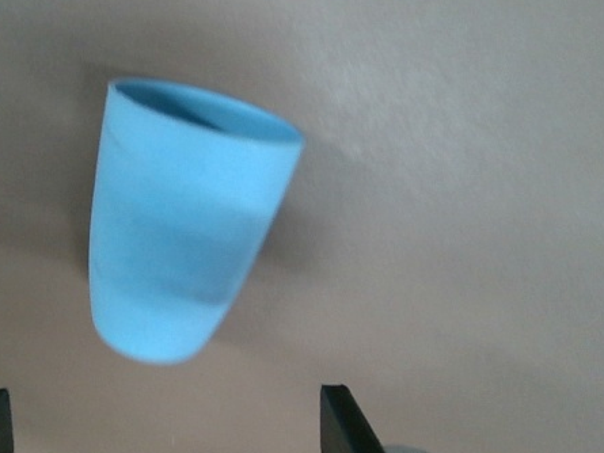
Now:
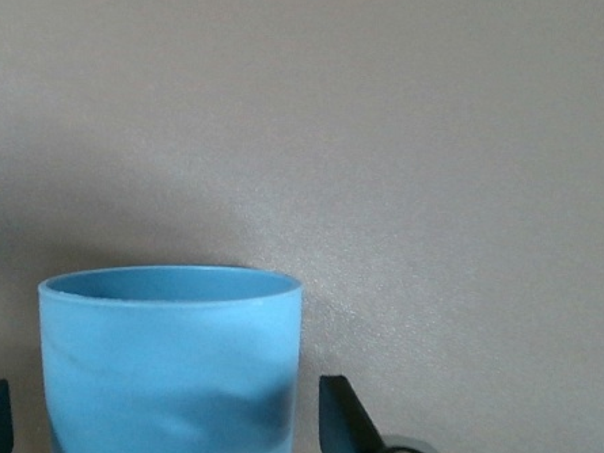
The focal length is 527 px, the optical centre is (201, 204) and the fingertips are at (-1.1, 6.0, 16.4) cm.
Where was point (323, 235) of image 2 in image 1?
[369, 49]
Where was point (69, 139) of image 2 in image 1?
out of view
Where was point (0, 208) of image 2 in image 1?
[93, 24]
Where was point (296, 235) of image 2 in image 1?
[345, 49]
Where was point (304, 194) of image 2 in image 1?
[356, 12]
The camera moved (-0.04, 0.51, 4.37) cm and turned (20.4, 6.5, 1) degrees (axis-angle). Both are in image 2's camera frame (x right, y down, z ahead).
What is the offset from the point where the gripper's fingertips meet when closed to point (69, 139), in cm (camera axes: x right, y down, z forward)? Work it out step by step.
In image 1: out of view, so can't triangulate
Depth ≈ 20.0 cm
Right of the camera = (x − centre x) × depth / focal length = (69 − 201) × 20.0 / 527 = -5.0 cm
Down from the camera = (y − centre y) × depth / focal length = (139 − 204) × 20.0 / 527 = -2.5 cm
From the fingertips = (right, down, depth) − fingertips = (-5.0, -2.5, 20.0) − (-1.1, 6.0, 16.4) = (-3.9, -8.5, 3.6) cm
Between the fingers? no
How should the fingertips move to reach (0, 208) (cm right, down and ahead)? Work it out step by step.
In image 1: (93, 24)
Lens distortion: small
Corrected for the turn = (93, 24) rotated by (-20.4, -6.5, -1) degrees = (35, 218)
Disparity in x = 35 − 0 = 35 px
Pixels from centre = 35 − 201 = -166 px
Depth = (focal length × move right − pixels from centre × move ahead) / disparity = (527 × (-0.04) − (-166) × 4.37) / 35 = (-21.08 − (-725.42)) / 35 = 704.34 / 35 = 20.1 cm
Right of the camera = (x − centre x) × depth / focal length = (0 − 201) × 20.1 / 527 = -7.7 cm
Down from the camera = (y − centre y) × depth / focal length = (208 − 204) × 20.1 / 527 = 0.2 cm
From the fingertips = (right, down, depth) − fingertips = (-7.7, 0.2, 20.1) − (-1.1, 6.0, 16.4) = (-6.6, -5.8, 3.7) cm
Between the fingers? no
